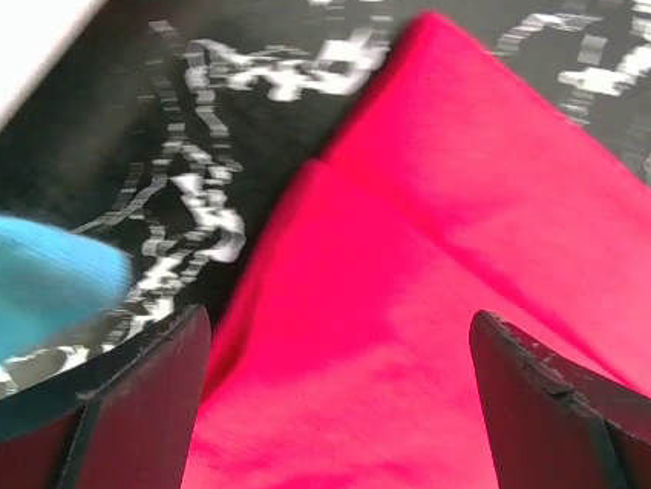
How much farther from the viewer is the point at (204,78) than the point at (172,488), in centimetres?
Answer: ~6.9 cm
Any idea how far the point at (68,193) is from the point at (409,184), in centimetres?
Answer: ~11.0 cm
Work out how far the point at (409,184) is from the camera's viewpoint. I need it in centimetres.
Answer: ~20.8 cm
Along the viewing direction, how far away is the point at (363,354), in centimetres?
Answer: ~20.7 cm
